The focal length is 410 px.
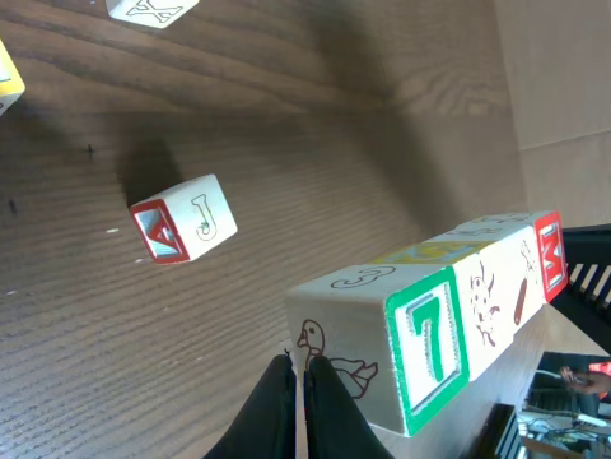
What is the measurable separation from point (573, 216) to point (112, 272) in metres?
0.857

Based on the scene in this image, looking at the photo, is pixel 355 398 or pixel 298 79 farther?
pixel 298 79

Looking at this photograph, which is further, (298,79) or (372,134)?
(372,134)

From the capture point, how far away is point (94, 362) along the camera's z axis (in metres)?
0.169

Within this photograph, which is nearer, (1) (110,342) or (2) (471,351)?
(2) (471,351)

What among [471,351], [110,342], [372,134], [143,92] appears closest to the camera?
[471,351]

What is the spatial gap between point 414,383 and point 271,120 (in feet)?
0.697

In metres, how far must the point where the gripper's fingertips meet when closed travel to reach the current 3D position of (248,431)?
0.035

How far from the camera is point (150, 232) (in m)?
0.184

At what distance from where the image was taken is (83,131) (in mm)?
174

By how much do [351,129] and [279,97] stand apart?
8.8 centimetres

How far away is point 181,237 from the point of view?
0.172 meters

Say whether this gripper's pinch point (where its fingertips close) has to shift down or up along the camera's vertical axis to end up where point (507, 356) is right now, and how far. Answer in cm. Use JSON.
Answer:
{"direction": "down", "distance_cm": 15.9}

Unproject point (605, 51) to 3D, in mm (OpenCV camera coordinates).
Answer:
(527, -312, 723)

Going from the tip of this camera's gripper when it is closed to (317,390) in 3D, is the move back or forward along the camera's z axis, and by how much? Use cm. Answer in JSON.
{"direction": "back", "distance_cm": 2.0}

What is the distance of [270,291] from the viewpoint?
0.253m

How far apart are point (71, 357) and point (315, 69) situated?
24.7 cm

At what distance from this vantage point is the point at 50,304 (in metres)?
0.159

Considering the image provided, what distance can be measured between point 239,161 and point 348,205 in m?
0.114

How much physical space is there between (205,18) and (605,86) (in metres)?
0.783

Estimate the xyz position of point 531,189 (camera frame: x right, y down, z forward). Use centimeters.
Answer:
(45.1, -8.0, 82.6)

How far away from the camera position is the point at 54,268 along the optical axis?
16.1cm

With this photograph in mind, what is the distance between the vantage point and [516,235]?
0.129 meters

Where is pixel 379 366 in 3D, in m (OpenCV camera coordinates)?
(0.015, 0.028, 0.086)

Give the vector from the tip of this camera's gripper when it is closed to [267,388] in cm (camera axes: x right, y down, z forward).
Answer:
(-0.5, -0.5, -2.0)

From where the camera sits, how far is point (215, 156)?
0.229 meters

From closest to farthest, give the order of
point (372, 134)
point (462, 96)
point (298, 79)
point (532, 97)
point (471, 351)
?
point (471, 351) < point (298, 79) < point (372, 134) < point (462, 96) < point (532, 97)
